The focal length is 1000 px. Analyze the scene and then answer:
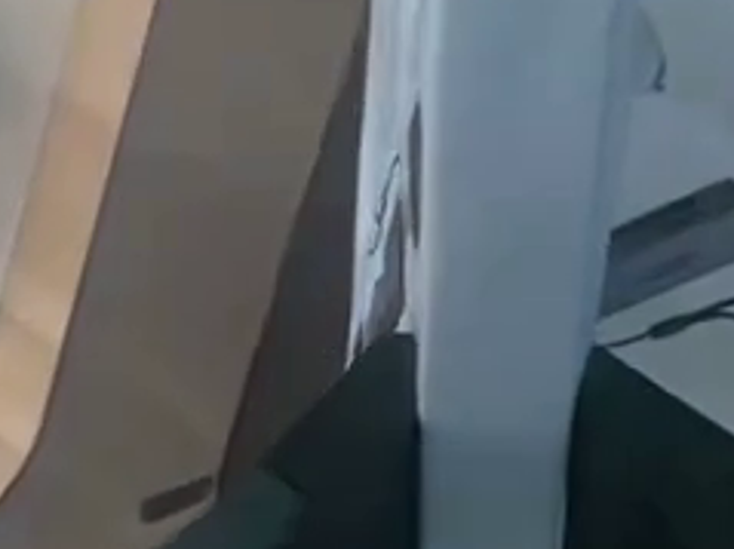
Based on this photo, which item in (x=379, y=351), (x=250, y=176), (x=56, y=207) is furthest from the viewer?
(x=56, y=207)

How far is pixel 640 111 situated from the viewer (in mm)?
161

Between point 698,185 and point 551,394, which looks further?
point 698,185

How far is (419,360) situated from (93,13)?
0.190 m

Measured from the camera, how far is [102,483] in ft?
0.832

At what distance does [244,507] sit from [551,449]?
0.028 meters

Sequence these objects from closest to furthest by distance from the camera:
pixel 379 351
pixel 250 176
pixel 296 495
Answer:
pixel 296 495 → pixel 379 351 → pixel 250 176

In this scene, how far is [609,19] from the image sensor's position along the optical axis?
2.79 inches

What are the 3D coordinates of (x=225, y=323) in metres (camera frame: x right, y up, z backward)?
(-0.032, -0.011, -0.231)

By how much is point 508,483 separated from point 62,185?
0.638 ft

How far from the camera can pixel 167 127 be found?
23.5 centimetres

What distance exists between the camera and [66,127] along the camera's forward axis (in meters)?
0.250

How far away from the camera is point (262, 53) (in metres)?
0.221

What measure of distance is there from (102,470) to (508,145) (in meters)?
0.203

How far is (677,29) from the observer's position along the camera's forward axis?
15.7 centimetres

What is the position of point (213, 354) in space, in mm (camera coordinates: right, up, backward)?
(-36, -18, -234)

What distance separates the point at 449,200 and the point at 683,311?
0.319ft

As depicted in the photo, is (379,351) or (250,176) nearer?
(379,351)

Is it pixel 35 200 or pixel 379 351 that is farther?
pixel 35 200

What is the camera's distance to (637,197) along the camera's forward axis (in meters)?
0.163

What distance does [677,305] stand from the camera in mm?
162

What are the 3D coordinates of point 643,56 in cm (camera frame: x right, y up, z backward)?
(4.5, 3.6, -16.0)
